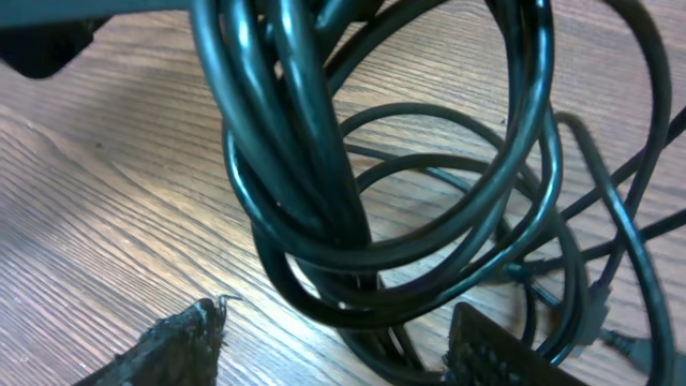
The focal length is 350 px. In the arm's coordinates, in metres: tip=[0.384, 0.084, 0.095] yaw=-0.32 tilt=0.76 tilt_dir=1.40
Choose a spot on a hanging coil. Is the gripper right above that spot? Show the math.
Hanging coil: at (311, 161)
Spot straight below the gripper: (339, 318)
Gap right in the image ≈ 0.001 m
Gap up in the image ≈ 0.028 m
Image right, in the arm's axes = (cos(yaw), sin(yaw)) = (cos(-0.32), sin(-0.32)) = (0.949, -0.315)
Image up, in the arm's axes = (-sin(yaw), cos(yaw)) = (0.315, 0.949)
Move = gap right × image right + gap up × image up = 0.001 × (0.949, -0.315) + 0.028 × (0.315, 0.949) = (0.010, 0.026) m
Target = tip + move = (0.384, 0.084) + (0.010, 0.026) = (0.394, 0.110) m
Distance to move = √(0.010² + 0.026²) = 0.028 m
Lined up (within 0.02 m)? 0.028 ≥ 0.02, so no
